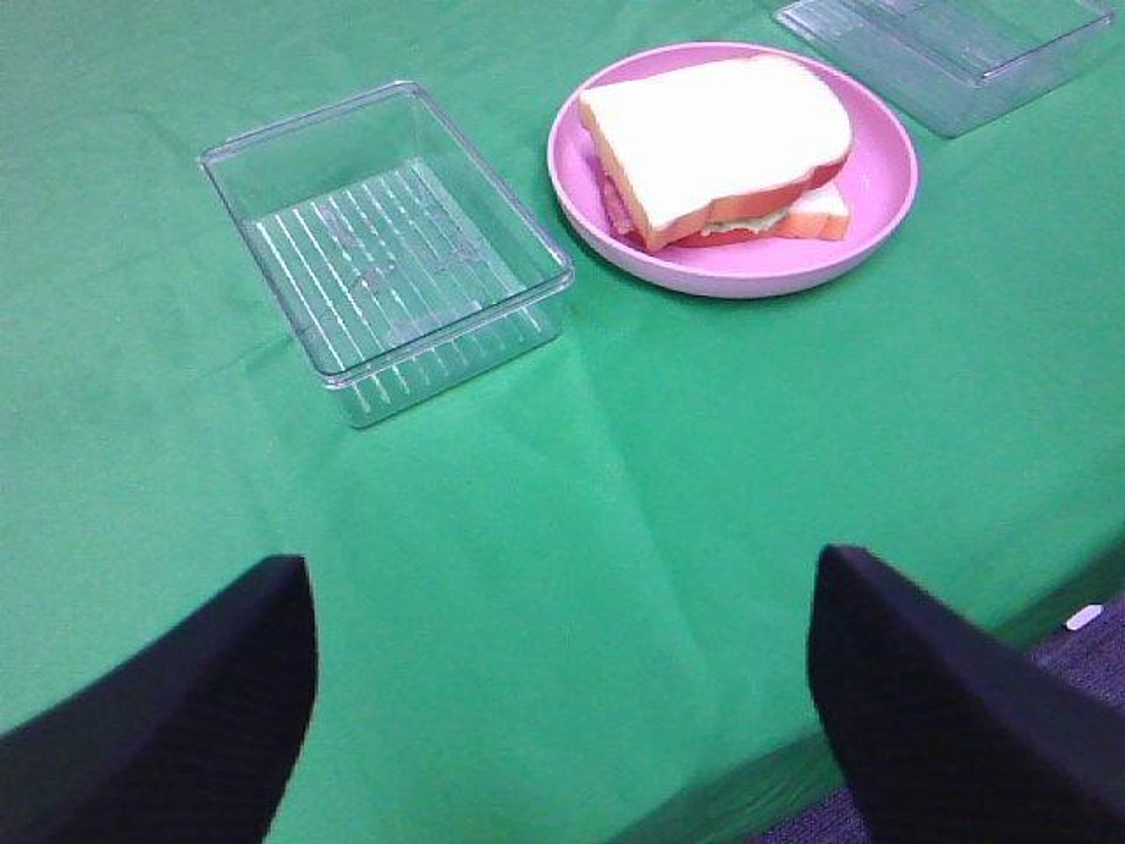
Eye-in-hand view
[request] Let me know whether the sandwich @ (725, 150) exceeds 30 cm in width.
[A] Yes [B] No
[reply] B
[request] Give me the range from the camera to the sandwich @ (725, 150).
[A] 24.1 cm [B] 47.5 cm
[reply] B
